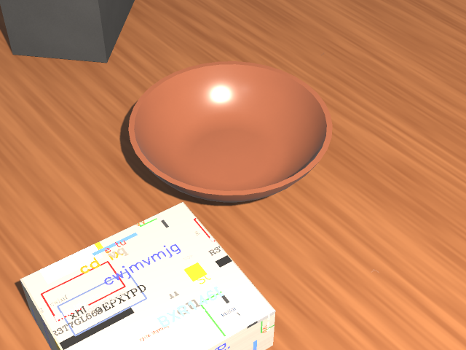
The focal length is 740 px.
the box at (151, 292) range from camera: 0.318 meters.
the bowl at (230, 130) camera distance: 0.430 meters.
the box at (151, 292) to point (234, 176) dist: 0.106 meters.
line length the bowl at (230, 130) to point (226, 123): 0.007 meters.
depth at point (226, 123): 0.435 meters.
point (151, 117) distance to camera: 0.414 meters.
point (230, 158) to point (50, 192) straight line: 0.100 meters.
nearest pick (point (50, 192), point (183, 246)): Point (183, 246).
